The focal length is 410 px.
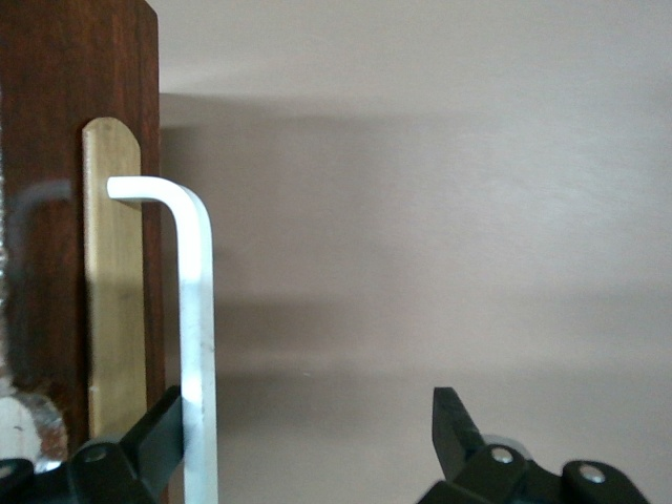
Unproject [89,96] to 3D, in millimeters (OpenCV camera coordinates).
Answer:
(-88, -57, 142)

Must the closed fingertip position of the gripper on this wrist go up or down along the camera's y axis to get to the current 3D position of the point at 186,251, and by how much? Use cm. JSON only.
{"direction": "up", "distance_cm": 6.4}

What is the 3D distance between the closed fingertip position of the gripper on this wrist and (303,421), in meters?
0.14

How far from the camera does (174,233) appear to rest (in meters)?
0.29

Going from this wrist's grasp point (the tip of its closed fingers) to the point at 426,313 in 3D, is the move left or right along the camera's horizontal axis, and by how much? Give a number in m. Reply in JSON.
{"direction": "right", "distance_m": 0.070}

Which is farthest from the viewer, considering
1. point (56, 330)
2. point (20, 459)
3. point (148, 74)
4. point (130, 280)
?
point (148, 74)

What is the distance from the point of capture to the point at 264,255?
0.954 feet

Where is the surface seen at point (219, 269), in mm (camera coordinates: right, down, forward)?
(-87, 9, 295)

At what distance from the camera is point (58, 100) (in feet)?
0.43

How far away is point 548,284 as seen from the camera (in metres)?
0.27

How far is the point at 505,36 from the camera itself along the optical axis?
267 millimetres

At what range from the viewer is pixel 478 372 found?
273mm

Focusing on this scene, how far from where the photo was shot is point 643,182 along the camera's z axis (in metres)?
0.26

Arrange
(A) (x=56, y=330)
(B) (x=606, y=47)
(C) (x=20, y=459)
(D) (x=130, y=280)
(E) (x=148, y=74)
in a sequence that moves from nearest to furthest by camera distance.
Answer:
(C) (x=20, y=459), (A) (x=56, y=330), (D) (x=130, y=280), (E) (x=148, y=74), (B) (x=606, y=47)

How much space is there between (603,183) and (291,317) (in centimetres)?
22.6

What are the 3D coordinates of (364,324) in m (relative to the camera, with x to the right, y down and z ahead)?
(0.018, 0.047, 0.282)

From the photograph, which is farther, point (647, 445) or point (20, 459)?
point (647, 445)

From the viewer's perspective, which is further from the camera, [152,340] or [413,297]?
[413,297]

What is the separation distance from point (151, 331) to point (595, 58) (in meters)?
0.31

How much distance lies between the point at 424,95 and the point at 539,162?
0.289 ft

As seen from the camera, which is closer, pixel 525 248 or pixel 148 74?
pixel 148 74

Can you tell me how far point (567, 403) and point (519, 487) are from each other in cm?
20.8

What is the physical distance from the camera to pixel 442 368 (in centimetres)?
27.6

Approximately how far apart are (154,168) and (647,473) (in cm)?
34.1

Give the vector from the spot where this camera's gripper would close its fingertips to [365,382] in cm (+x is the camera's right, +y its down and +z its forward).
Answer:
(2.9, 2.6, 11.9)

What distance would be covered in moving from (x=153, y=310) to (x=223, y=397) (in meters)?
0.15

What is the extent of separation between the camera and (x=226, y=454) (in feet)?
0.97
